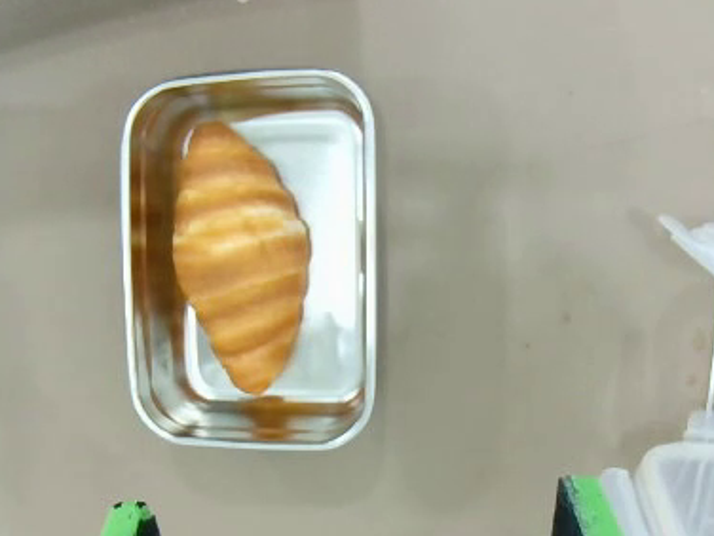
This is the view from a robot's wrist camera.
**Question:** The surface at (38, 153): more than 60 cm from the lens or not?
**Answer:** No

**Question:** how far is it the surface at (338, 521) to the surface at (169, 533)
**Answer:** 11.1 cm

**Question:** Measure the surface at (325, 535) to the surface at (310, 390), straight line.
**Answer:** 9.0 cm

**Question:** Does the gap between the lens and the surface at (310, 390) exceed 25 cm?
**Answer:** Yes

